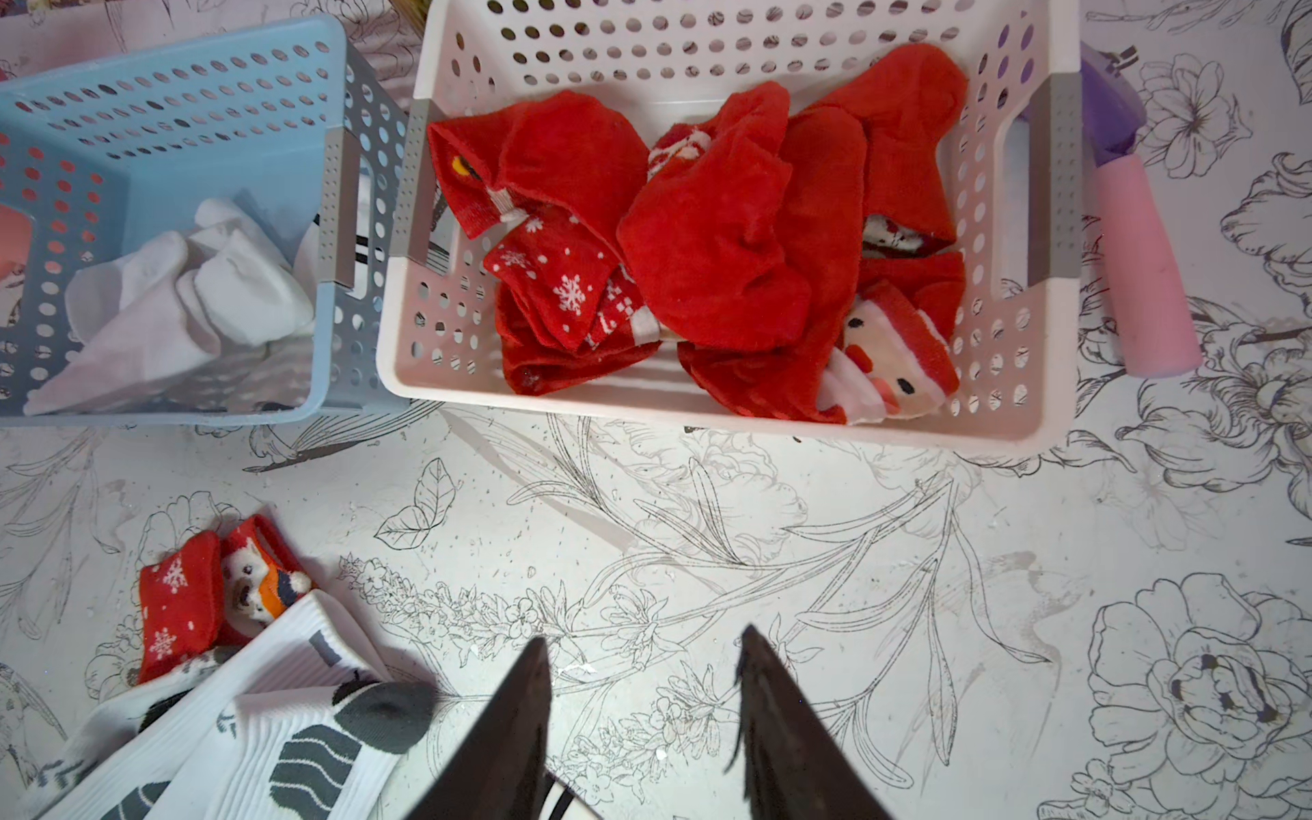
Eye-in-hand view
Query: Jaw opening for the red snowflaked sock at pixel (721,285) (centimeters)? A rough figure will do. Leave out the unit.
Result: 7
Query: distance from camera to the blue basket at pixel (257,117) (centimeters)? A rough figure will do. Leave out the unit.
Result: 32
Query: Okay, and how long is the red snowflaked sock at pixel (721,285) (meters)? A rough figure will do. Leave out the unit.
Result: 0.11
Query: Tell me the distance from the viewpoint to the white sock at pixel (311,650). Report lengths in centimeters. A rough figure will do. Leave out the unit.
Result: 29
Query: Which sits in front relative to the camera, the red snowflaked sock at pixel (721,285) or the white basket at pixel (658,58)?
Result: red snowflaked sock
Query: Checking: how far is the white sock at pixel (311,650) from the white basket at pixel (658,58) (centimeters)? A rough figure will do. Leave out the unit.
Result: 39
